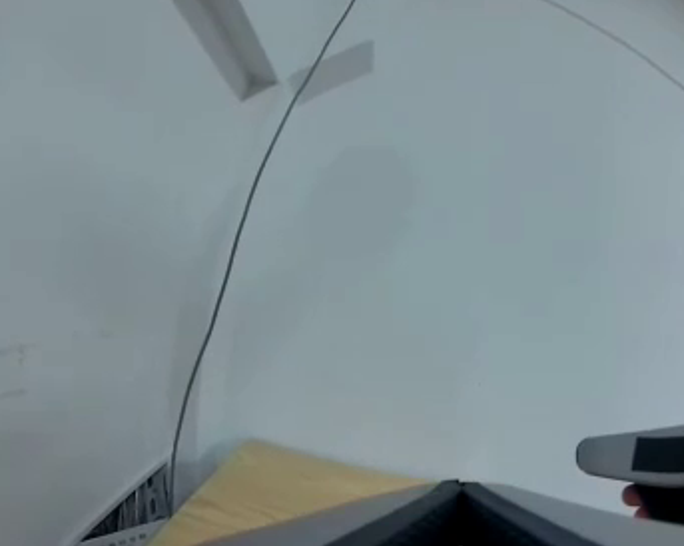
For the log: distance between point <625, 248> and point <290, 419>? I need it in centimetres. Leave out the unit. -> 95.3
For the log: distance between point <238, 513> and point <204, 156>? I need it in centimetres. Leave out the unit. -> 59.0
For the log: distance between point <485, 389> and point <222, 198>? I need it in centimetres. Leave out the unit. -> 69.0
